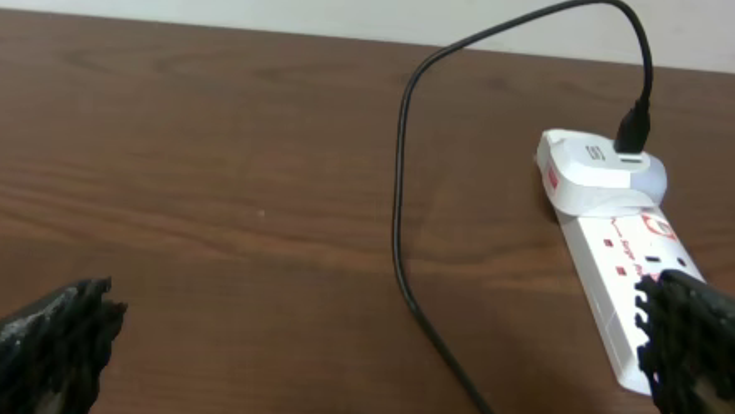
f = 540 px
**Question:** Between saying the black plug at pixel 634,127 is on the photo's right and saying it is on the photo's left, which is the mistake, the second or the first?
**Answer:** the second

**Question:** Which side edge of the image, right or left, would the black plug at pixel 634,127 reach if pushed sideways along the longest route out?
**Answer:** left

